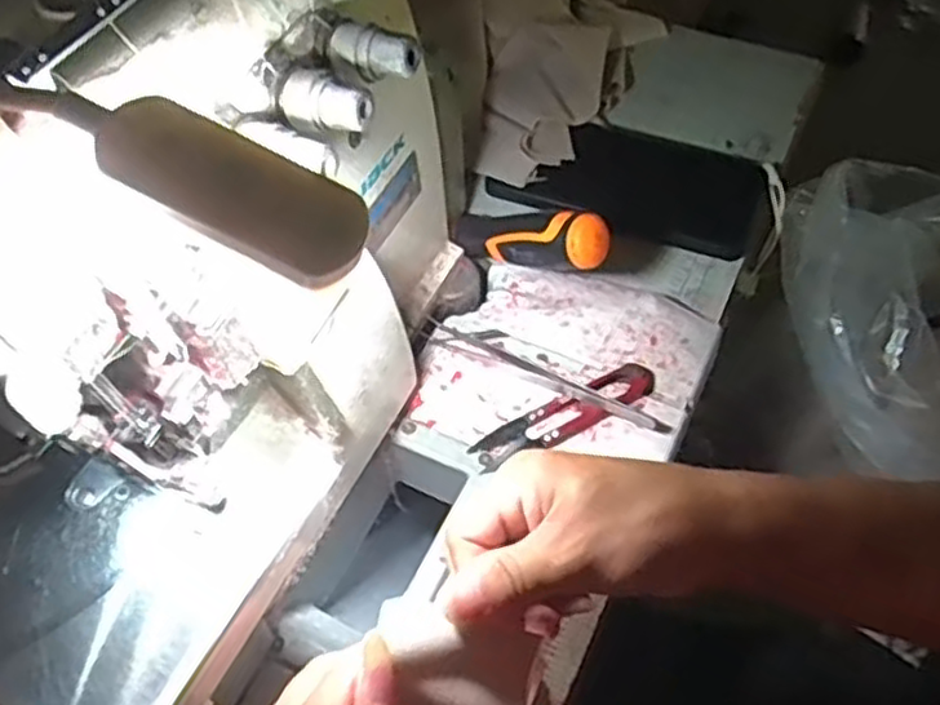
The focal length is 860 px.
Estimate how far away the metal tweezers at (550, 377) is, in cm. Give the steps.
Edges: (430, 323), (670, 432)
Physical size parallel to the image plane ~ 14.2 cm
Size in the image = sqrt((670 - 430)**2 + (432 - 323)**2) = 264 px
Depth = focal length * physical size / size in the image = 860 * 14.2 / 264 = 46.3 cm
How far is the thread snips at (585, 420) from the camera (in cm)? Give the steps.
Edges: (478, 462), (652, 371)
Physical size parallel to the image plane ~ 10.3 cm
Size in the image = sqrt((652 - 478)**2 + (462 - 371)**2) = 196 px
Depth = focal length * physical size / size in the image = 860 * 10.3 / 196 = 45.2 cm
